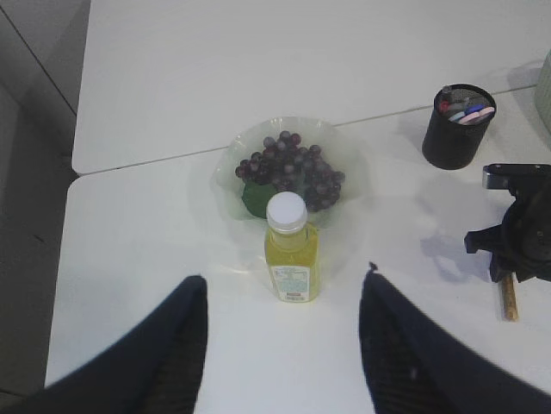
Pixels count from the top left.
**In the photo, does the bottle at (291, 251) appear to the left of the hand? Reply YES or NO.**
NO

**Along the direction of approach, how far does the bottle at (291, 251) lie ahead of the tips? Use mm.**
303 millimetres

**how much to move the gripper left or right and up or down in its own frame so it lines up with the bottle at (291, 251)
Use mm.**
13 millimetres to the right, then 151 millimetres down

